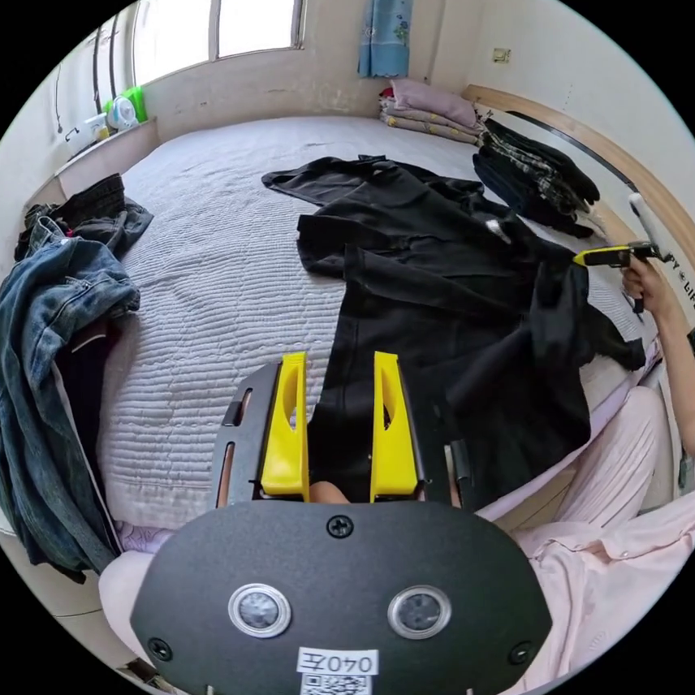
Need to know if the spot at (x=175, y=265) is further from the camera than the spot at (x=321, y=353). True or false?
=> true
Need to know if the spot at (x=314, y=356) is further from the camera than the spot at (x=204, y=227). True or false?
=> false
Need to know if the spot at (x=364, y=409) is further from the camera than the spot at (x=174, y=312). True or false?
=> false
Find out if the spot at (x=320, y=212) is farther than 20 cm from the camera
True or false?
=> true
Measure the straight-line distance from the spot at (x=364, y=409) to the spot at (x=174, y=312). In cm, please. Leave out the unit.
=> 25.2
how far apart the spot at (x=321, y=353) and the spot at (x=175, y=265)
In cm, please. Leave out the unit.
=> 27.0
Measure the spot at (x=204, y=227) to the spot at (x=314, y=356), straight line. In cm, please. Leave out the unit.
=> 33.7
